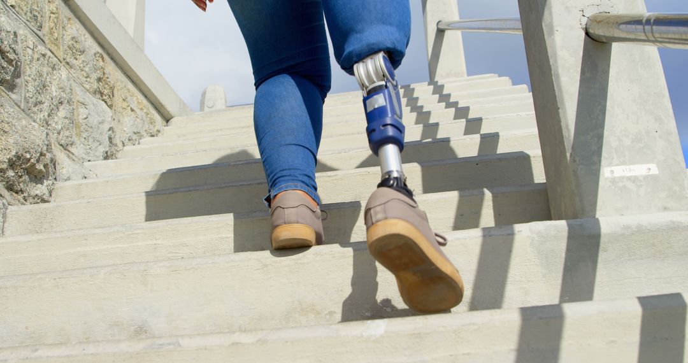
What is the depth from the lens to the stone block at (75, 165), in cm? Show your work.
Opposite edges: (56, 174), (94, 175)
Real span across the line of sight ≈ 15.6 cm
Apparent span = √((94 − 56)² + (175 − 174)²) = 38 px
Focal length ≈ 540 px
Depth = focal length × real span ÷ apparent span = 540 × 15.6 ÷ 38 = 221.7 cm
